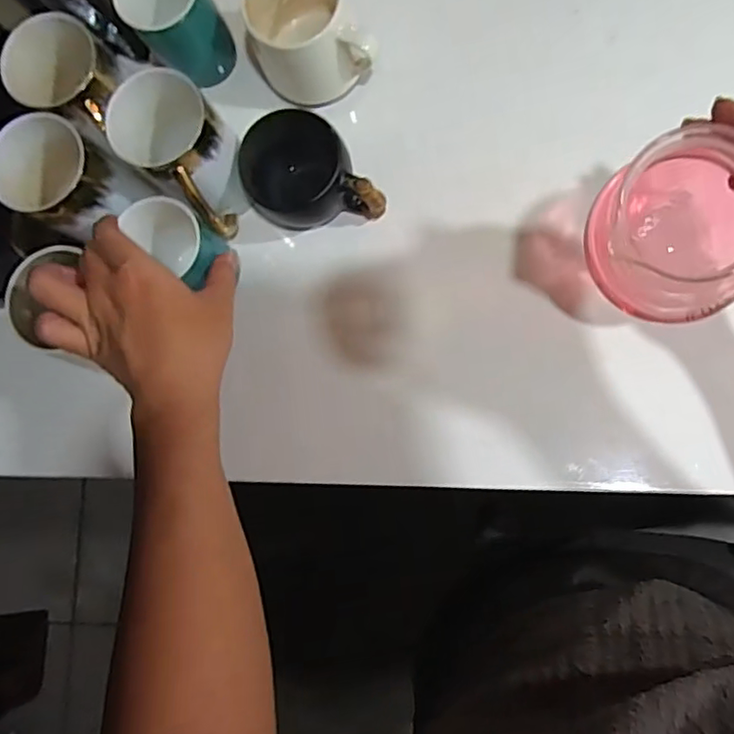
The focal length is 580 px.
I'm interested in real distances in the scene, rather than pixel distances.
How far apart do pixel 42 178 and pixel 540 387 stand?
0.41 meters

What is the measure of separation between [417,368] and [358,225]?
5.10 inches

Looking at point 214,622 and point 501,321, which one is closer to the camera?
point 214,622

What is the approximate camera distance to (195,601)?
1.090 feet

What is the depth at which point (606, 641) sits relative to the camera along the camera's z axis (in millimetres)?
308

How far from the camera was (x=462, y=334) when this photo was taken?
1.532 feet

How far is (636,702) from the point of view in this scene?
24.0 cm

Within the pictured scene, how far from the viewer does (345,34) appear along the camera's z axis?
44.6cm

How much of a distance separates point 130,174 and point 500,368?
322mm

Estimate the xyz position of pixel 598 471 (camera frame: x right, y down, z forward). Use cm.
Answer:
(18.3, 8.2, 42.5)

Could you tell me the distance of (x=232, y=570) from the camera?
0.36m

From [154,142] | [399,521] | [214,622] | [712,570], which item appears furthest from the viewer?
[399,521]

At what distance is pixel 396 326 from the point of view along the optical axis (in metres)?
0.48

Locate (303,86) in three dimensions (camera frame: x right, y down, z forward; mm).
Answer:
(-45, -226, 485)

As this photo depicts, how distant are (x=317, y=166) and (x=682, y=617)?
1.349 feet

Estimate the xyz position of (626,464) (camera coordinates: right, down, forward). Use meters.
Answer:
(0.203, 0.076, 0.419)

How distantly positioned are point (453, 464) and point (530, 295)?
150 millimetres

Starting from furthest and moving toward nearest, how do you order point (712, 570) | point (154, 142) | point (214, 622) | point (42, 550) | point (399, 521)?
point (42, 550), point (399, 521), point (154, 142), point (712, 570), point (214, 622)

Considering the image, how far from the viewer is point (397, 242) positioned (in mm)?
483

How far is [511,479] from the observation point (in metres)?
0.45

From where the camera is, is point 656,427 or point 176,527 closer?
point 176,527

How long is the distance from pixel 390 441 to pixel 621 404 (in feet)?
0.61
